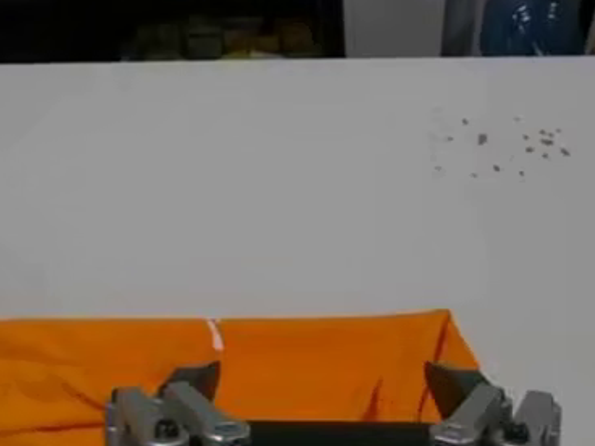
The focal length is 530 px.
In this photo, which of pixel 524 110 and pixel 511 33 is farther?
pixel 511 33

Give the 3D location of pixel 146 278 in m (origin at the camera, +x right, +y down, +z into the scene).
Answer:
(-0.118, 0.044, 0.415)

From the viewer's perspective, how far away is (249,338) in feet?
1.175

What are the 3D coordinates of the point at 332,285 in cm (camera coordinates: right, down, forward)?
(2.5, 4.6, 38.9)

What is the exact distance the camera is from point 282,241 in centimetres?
42.6

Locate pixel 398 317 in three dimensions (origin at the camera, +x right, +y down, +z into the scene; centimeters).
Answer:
(6.8, 6.4, 35.6)

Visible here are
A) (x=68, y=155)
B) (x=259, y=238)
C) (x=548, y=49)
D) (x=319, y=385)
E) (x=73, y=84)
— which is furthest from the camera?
(x=548, y=49)

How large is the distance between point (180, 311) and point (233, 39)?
175.6 centimetres

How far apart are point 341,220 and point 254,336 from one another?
12.8cm

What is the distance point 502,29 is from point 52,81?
1.341 metres

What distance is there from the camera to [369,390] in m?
0.321

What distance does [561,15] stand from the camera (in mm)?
1559

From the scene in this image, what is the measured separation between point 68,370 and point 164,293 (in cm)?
8.6

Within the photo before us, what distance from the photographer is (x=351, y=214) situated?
440 mm

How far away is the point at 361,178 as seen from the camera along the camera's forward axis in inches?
18.50

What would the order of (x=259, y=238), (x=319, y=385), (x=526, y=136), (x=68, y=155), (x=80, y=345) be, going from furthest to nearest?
1. (x=68, y=155)
2. (x=526, y=136)
3. (x=259, y=238)
4. (x=80, y=345)
5. (x=319, y=385)

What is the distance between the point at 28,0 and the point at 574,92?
69.68 inches

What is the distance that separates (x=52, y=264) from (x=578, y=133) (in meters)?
0.471

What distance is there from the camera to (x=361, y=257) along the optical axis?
1.330 ft

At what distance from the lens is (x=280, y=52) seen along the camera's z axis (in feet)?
6.378

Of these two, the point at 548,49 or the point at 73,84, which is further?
the point at 548,49

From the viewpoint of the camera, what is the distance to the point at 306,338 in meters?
0.353

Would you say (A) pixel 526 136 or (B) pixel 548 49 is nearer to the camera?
(A) pixel 526 136
